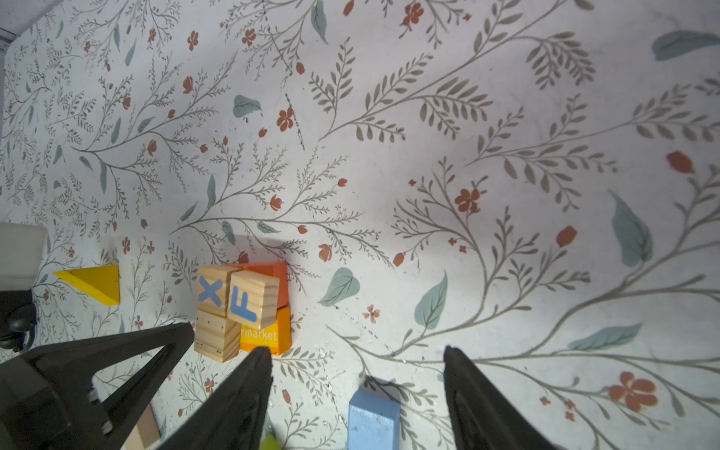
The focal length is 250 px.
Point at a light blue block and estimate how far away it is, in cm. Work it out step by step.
Pixel: (372, 416)
Endpoints: (348, 418), (400, 418)
Span in the image = 400 - 348 = 52 px
Real span ≈ 3.1 cm
Depth = focal length * real span / span in the image = 250 * 3.1 / 52 = 14.9 cm
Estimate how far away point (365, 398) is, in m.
0.156
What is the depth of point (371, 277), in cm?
16.3
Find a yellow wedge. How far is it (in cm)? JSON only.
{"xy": [93, 282], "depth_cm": 25.9}
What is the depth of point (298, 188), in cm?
18.7
